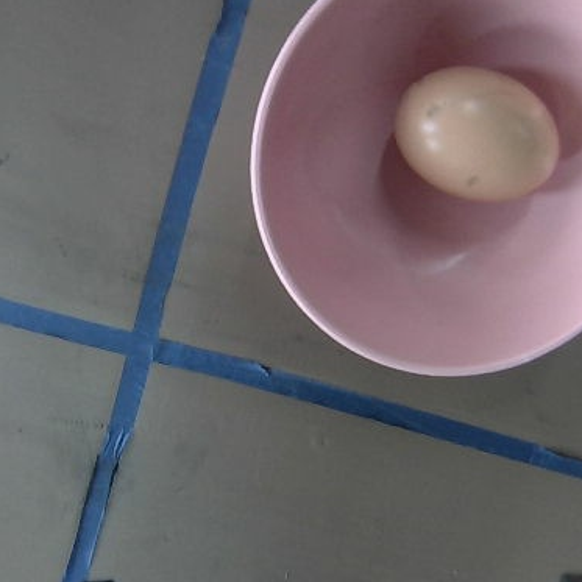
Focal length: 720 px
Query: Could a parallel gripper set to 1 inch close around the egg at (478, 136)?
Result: Nope.
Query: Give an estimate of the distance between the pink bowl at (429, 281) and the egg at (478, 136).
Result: 5.8 centimetres.
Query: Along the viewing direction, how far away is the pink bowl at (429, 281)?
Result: 27.2 centimetres.
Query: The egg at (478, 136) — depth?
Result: 23.7 centimetres.
